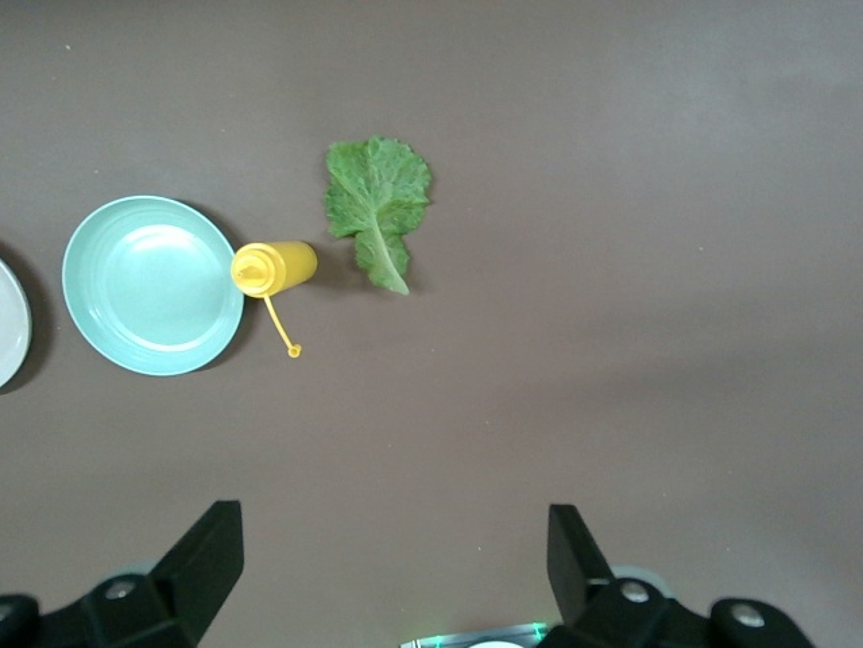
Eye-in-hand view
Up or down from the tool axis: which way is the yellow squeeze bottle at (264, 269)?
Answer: up
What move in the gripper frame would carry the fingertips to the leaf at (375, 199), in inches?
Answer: left by 1.9, up by 5.8, forward by 16.3
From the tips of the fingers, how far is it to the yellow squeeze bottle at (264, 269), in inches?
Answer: 12.8
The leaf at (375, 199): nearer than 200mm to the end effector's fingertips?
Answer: no
